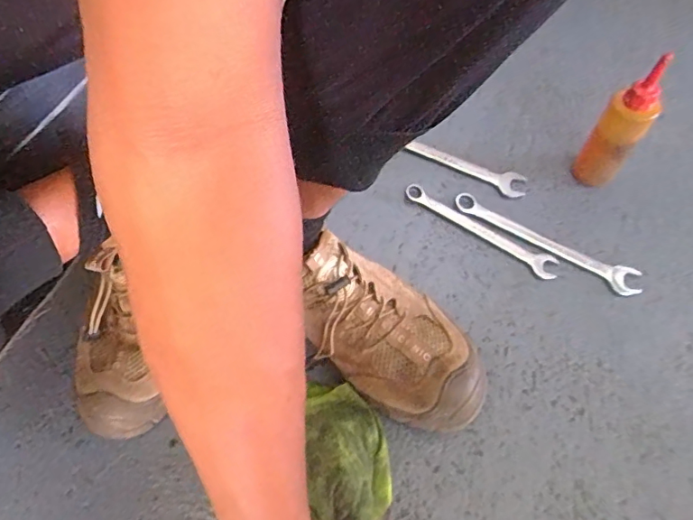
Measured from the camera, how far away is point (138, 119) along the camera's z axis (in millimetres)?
192

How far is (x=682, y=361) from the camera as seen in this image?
0.50m

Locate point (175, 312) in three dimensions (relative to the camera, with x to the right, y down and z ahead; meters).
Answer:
(-0.078, 0.024, 0.228)

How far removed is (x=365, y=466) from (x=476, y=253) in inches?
9.94

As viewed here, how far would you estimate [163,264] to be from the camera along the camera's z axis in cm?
22.2

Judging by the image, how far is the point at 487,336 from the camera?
0.51 metres

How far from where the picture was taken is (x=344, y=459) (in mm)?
414

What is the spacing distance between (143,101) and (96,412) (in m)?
0.33

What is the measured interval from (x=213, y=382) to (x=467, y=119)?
0.50 metres

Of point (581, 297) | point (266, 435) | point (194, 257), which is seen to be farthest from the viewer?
point (581, 297)

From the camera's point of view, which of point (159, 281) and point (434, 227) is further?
point (434, 227)

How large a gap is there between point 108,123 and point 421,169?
1.451 feet

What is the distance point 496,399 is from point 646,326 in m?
0.17

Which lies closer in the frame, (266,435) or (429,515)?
(266,435)

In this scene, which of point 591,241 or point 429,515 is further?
point 591,241

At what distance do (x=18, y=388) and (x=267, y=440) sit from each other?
0.36 metres

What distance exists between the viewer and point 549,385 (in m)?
0.48

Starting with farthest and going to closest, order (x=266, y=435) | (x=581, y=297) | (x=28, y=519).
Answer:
(x=581, y=297) → (x=28, y=519) → (x=266, y=435)

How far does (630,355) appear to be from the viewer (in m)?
0.50

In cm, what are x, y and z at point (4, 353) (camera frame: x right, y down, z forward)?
(-33.9, 9.3, 48.6)

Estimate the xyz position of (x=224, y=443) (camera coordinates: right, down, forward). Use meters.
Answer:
(-0.060, 0.090, 0.248)

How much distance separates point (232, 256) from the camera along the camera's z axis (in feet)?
0.73

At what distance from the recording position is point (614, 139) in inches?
21.47
